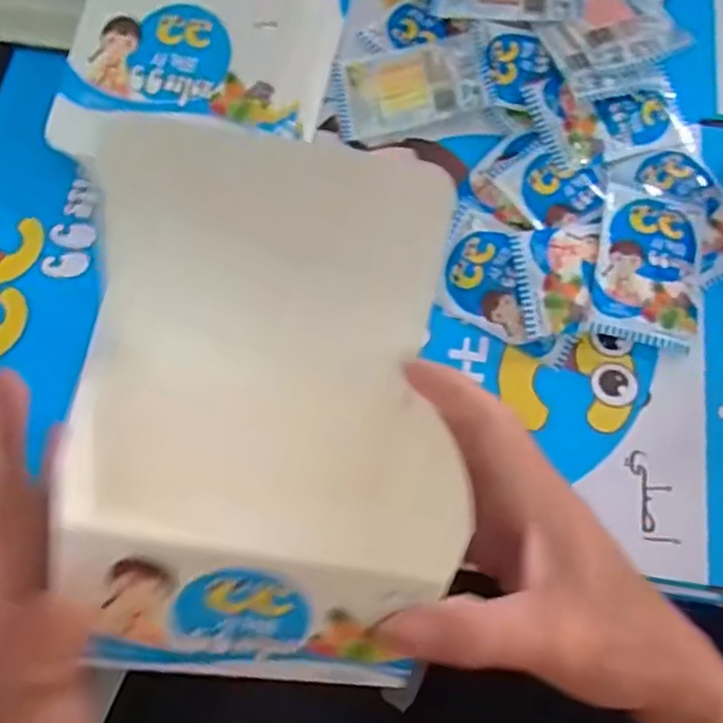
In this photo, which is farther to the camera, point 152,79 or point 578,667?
point 152,79

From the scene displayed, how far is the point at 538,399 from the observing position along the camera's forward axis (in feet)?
1.33

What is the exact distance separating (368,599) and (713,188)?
1.152ft

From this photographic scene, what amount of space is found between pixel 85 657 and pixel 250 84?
33.3 centimetres

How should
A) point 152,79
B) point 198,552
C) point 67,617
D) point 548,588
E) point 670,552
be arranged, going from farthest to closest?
point 152,79 > point 670,552 > point 198,552 > point 548,588 > point 67,617

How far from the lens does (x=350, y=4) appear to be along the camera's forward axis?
496 millimetres

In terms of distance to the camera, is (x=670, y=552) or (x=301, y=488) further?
(x=670, y=552)

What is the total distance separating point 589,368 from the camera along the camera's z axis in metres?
0.41

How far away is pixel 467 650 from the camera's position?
0.813 feet

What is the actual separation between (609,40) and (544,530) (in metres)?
0.34

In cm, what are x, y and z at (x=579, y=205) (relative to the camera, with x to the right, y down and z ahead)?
(13.7, -9.8, 43.2)

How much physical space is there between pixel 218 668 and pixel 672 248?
33.8 cm

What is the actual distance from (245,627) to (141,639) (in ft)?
0.13

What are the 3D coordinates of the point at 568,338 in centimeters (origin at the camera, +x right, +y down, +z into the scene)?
(12.3, -1.4, 41.0)

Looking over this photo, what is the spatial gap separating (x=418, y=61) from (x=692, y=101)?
7.35 inches

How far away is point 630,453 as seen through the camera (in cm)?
39.5

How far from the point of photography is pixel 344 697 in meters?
0.47

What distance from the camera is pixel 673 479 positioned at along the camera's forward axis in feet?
1.27

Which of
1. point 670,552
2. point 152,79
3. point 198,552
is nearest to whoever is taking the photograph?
point 198,552

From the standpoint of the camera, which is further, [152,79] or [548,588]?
[152,79]

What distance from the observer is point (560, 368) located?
1.349 ft

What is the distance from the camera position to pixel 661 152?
1.464ft

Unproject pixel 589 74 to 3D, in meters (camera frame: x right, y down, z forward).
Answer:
(0.147, -0.184, 0.441)
